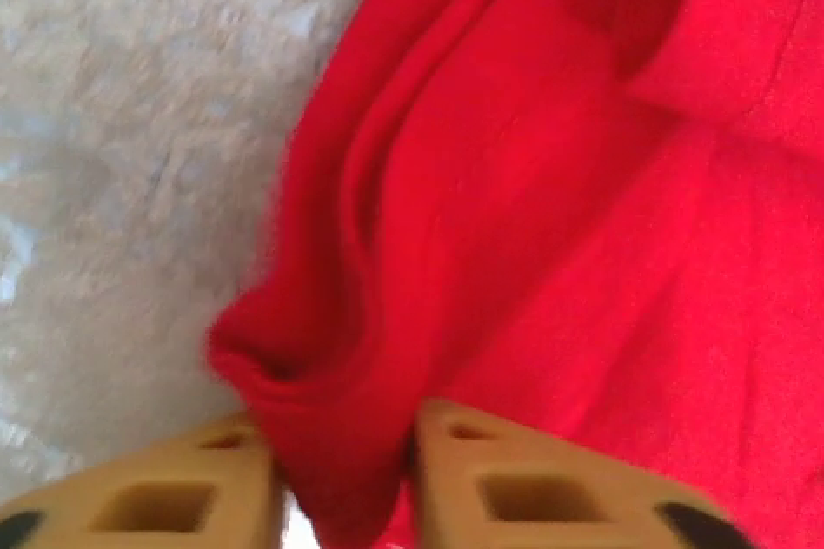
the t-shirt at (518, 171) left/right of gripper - right
